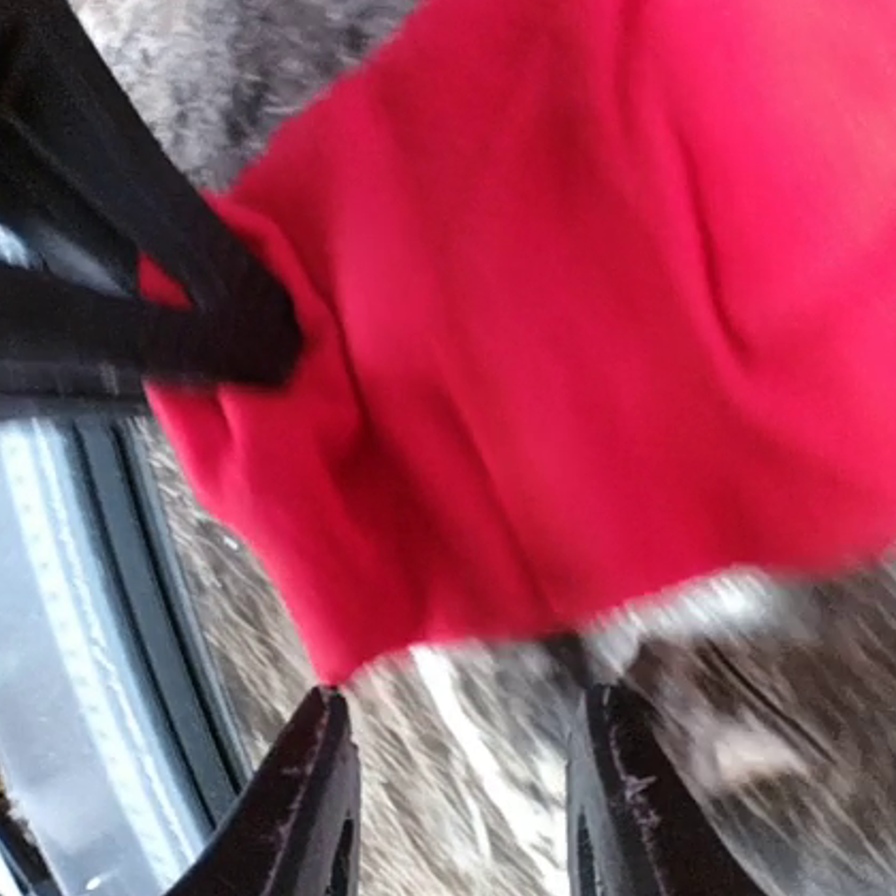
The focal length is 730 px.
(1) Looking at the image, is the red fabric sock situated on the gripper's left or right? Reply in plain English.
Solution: Going by the photo, right.
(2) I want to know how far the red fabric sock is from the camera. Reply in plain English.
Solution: Approximately 0.069 m.
